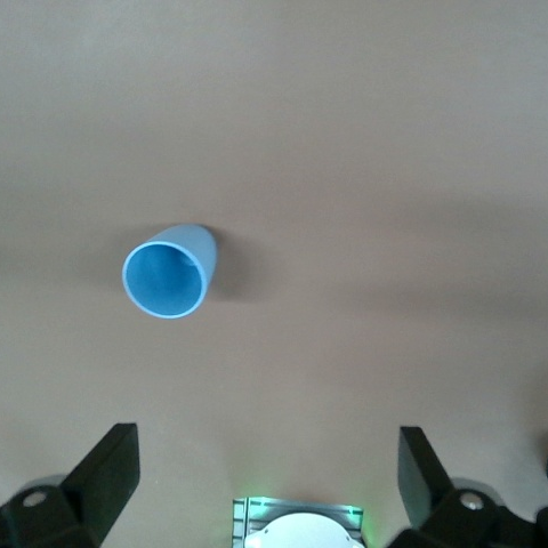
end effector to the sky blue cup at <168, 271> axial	322 mm
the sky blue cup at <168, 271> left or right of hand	Left
